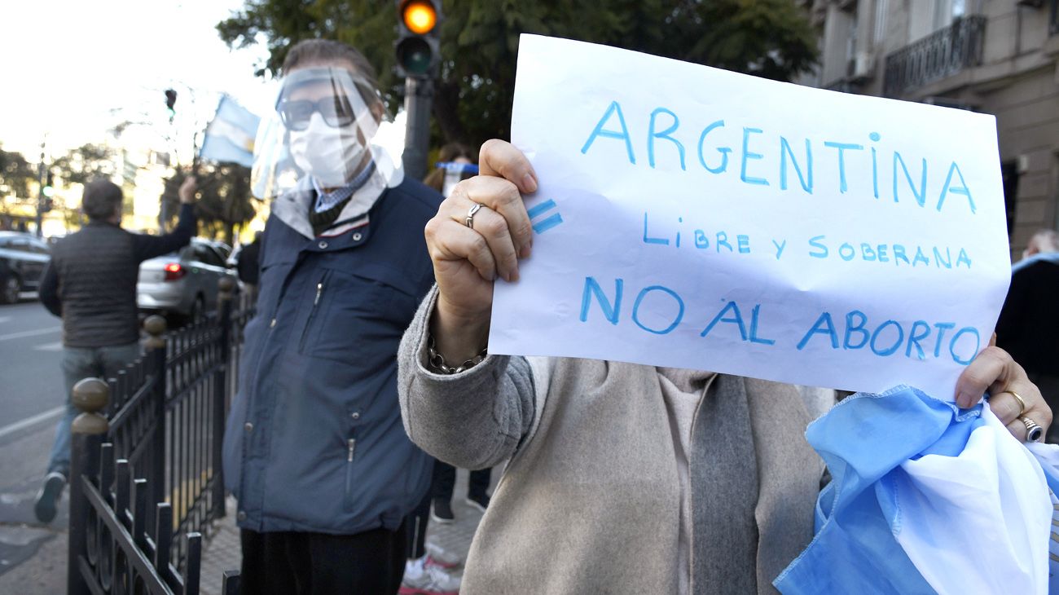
Now find how far the white face mask at (327, 152) is from the black trousers at (322, 562).
=> about 2.3 feet
Now find how far the clear plastic face shield at (323, 135) is from the man wearing face shield at (329, 340).
=> about 1.2 feet
Now find how far the point at (690, 419) is from the point at (756, 508).
=> about 0.4 feet
Now find how far the point at (286, 289) is from the point at (385, 321).
=> about 0.6 feet
